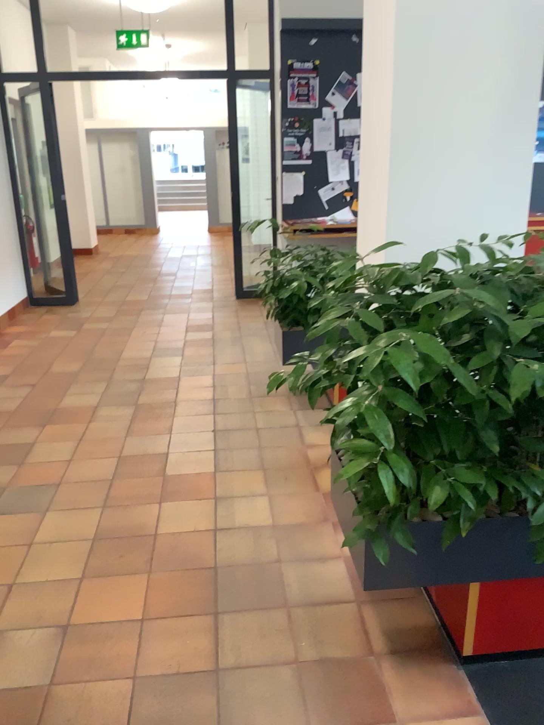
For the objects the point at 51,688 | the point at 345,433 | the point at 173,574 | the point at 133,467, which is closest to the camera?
the point at 345,433

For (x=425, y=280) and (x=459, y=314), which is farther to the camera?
(x=425, y=280)

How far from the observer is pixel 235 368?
4.47 metres

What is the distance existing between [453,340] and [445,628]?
0.96 m

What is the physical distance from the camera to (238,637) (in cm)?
198

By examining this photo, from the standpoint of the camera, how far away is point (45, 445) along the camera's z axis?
3395mm

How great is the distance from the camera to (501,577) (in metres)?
1.75

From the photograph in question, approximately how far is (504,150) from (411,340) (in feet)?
4.53

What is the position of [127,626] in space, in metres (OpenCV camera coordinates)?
(-0.48, 0.91, 2.04)

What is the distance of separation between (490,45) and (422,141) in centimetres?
42

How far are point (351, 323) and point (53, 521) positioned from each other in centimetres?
173

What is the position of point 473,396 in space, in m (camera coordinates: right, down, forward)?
(0.50, 0.10, 1.50)

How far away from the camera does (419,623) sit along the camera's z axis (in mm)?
2016

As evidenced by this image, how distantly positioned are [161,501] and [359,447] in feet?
5.19

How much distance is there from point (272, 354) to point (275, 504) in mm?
1737

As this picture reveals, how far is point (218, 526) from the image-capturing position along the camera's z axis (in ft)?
8.51

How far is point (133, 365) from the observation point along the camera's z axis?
182 inches

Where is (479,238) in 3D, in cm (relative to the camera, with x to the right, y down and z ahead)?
(61, -34, 177)

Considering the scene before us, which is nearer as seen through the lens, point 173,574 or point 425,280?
point 425,280

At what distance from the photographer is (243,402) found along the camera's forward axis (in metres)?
3.88

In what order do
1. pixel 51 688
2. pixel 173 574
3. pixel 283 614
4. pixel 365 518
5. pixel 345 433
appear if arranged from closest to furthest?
pixel 345 433
pixel 365 518
pixel 51 688
pixel 283 614
pixel 173 574

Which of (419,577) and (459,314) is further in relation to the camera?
(419,577)

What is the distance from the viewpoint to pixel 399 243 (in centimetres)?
231
